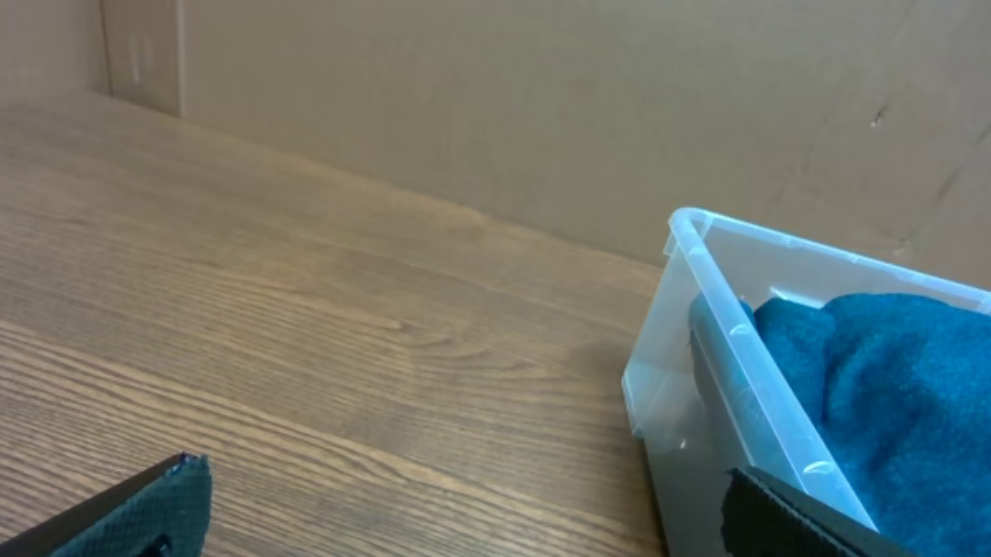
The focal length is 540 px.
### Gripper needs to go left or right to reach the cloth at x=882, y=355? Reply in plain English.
Relative to the end effector, the cloth at x=882, y=355 falls on the right.

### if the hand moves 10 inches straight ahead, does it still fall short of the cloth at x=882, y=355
Nope.

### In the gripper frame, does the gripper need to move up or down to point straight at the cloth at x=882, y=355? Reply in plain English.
In the tool frame, the vertical direction toward the cloth at x=882, y=355 is down.

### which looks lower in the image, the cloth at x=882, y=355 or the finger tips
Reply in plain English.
The finger tips are lower in the image.

